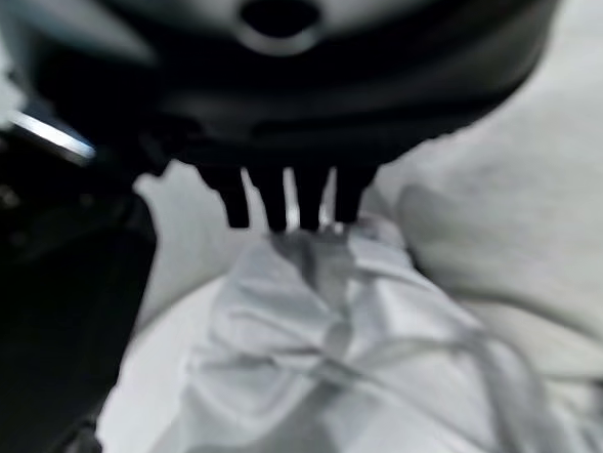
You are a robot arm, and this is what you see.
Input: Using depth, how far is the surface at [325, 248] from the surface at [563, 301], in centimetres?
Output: 7.8cm.
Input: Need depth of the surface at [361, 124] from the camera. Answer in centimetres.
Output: 6.3cm.
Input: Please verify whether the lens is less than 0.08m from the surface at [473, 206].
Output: No.
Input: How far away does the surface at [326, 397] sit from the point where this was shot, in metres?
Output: 0.086m.
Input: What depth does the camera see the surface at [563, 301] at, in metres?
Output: 0.098m.
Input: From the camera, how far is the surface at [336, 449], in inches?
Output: 3.2in.
